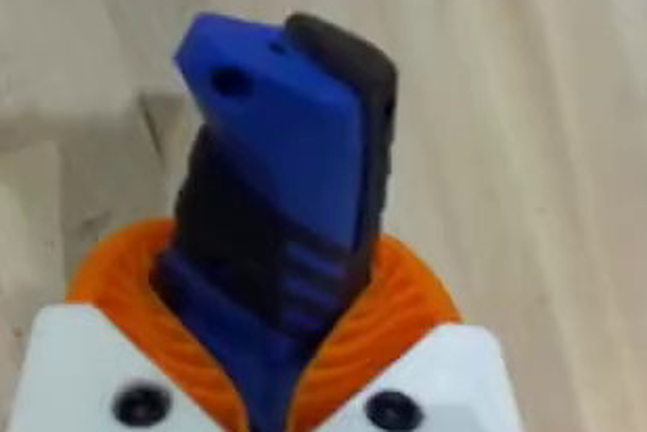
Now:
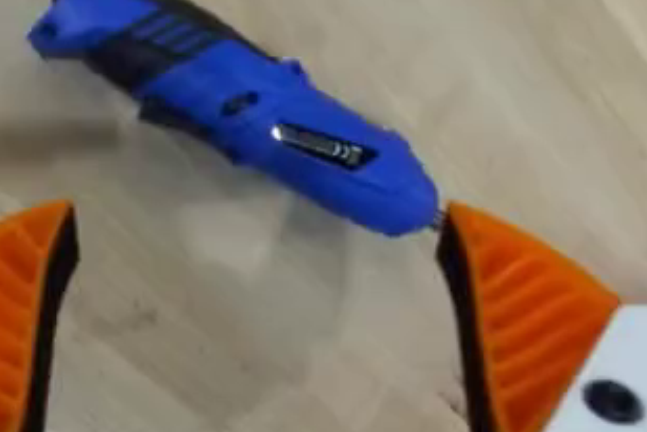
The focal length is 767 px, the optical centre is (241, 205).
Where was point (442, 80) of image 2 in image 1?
hidden
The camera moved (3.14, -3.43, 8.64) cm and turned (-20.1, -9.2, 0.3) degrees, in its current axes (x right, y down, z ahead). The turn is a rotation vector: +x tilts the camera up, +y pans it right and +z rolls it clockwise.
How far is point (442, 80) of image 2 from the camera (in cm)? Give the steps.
Same point in image 1: hidden, so can't triangulate
Depth ≈ 29.6 cm
